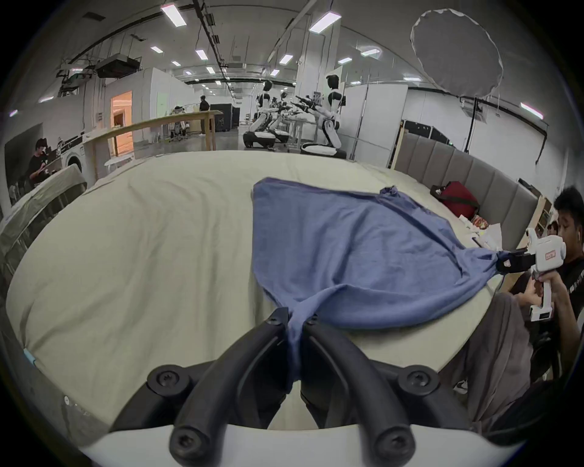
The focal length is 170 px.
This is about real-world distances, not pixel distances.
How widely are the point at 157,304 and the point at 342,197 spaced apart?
1.582ft

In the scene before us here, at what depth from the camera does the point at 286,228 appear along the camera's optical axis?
30.7cm

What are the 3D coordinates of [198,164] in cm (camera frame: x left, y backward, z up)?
(38.9, -61.1, 28.6)

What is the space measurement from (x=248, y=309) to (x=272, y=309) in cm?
2.7

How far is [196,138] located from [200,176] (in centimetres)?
625.3

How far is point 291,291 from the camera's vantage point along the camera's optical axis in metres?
0.203

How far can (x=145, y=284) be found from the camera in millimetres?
169

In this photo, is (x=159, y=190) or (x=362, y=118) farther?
(x=362, y=118)

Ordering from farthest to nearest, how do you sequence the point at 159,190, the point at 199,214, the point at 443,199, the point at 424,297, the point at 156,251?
the point at 443,199
the point at 159,190
the point at 199,214
the point at 156,251
the point at 424,297

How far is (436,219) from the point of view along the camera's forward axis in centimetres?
45.5

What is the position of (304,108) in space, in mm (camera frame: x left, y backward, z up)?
(-200, -2268, 1978)

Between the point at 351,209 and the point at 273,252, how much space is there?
250 mm

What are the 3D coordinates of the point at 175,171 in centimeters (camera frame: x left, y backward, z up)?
(45.0, -53.8, 24.1)

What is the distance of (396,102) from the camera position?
192.7 cm

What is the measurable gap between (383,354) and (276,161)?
0.797m

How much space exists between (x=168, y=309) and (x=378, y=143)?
338.1 cm

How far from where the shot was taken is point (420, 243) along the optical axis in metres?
0.333

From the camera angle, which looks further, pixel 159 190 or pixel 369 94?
pixel 369 94

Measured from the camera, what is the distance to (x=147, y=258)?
0.668 feet

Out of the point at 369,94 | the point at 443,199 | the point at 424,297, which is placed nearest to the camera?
the point at 424,297

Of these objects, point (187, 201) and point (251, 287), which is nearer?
point (251, 287)

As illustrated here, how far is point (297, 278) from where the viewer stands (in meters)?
0.219

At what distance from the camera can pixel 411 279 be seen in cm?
24.1
